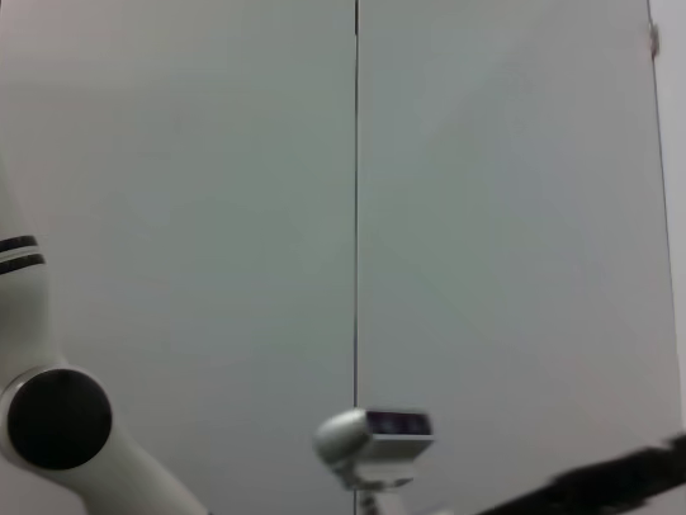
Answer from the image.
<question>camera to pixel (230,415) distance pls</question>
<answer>772 mm</answer>
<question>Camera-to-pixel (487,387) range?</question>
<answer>835 mm</answer>
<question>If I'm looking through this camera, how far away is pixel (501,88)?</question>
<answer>922 mm</answer>
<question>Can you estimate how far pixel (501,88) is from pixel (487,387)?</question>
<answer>356 mm</answer>
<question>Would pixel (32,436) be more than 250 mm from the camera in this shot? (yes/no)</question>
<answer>yes</answer>
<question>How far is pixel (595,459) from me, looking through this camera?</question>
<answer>839 mm</answer>
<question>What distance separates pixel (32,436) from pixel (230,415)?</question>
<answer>332 mm</answer>
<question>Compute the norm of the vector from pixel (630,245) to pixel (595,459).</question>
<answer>252 mm</answer>
